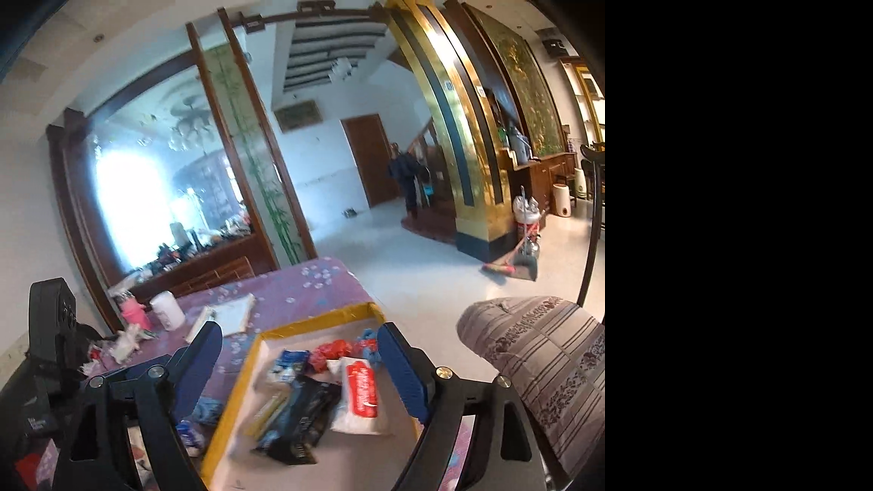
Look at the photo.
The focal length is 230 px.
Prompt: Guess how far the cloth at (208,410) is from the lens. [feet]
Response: 0.9 feet

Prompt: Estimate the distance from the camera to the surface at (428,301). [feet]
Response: 4.8 feet

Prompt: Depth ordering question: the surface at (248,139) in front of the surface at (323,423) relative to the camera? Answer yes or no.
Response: no

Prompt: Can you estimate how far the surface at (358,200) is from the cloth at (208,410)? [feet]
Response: 15.9 feet

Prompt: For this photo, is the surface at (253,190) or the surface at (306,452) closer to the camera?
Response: the surface at (306,452)

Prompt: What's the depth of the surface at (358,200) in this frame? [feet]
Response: 15.3 feet

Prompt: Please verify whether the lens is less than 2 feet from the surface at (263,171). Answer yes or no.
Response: no

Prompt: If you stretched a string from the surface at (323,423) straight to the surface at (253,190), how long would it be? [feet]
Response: 4.5 feet

